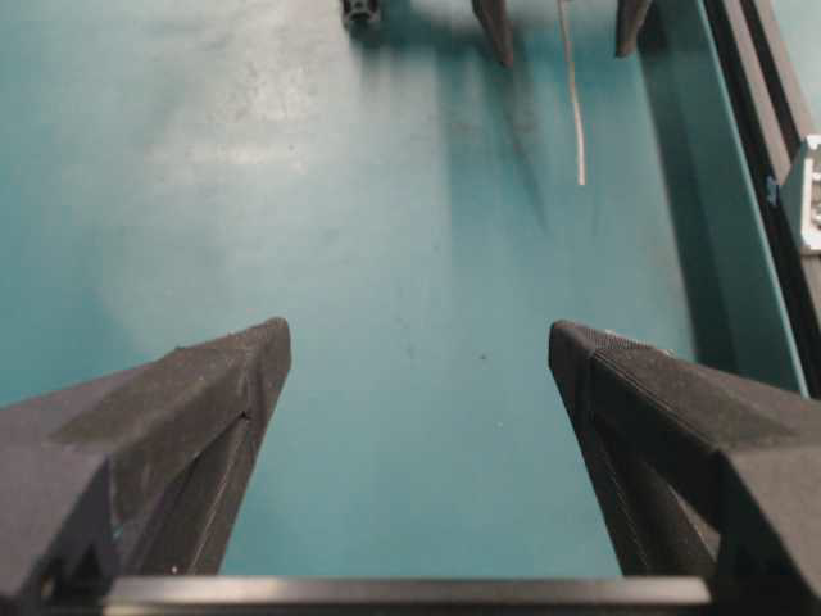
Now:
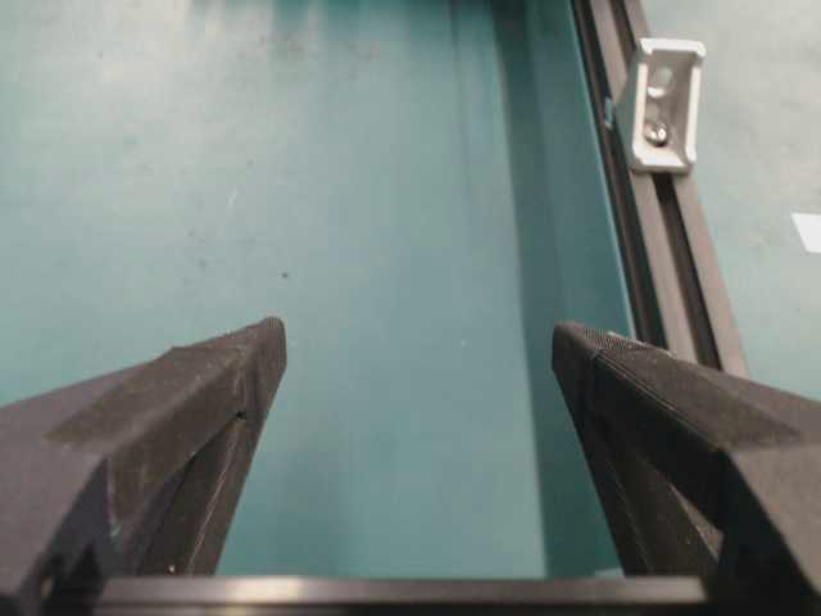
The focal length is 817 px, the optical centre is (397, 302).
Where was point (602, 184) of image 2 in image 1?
[762, 247]
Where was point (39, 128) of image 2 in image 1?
[249, 224]
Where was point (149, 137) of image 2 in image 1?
[344, 227]
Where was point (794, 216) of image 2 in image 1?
out of view
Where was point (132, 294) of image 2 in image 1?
[352, 380]
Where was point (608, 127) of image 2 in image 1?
[771, 203]
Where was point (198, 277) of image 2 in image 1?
[405, 362]
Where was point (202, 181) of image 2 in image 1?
[396, 267]
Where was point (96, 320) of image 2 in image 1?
[326, 406]
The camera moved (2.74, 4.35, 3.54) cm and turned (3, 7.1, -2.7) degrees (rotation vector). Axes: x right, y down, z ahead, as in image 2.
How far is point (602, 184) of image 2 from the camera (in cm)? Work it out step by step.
Same point in image 1: (762, 247)
Lens distortion: small
Without the rotation = (762, 247) rotated by (-3, -7.1, 2.7) degrees = (647, 306)
Disparity in y = 306 - 184 = 122 px
Pixels from centre = 306 - 302 = 4 px
Depth = (focal length × move down - pixels from centre × move ahead) / disparity = (817 × 4.35 - 4 × 3.54) / 122 = (3553.95 - 14.16) / 122 = 3539.79 / 122 = 29.0 cm
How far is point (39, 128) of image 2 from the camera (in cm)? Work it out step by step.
Same point in image 1: (249, 224)
Lens distortion: small
Without the rotation = (249, 224) rotated by (-3, -7.1, 2.7) degrees = (145, 256)
Disparity in y = 256 - 128 = 128 px
Pixels from centre = 256 - 302 = -46 px
Depth = (focal length × move down - pixels from centre × move ahead) / disparity = (817 × 4.35 - (-46) × 3.54) / 128 = (3553.95 - (-162.84)) / 128 = 3716.79 / 128 = 29.0 cm
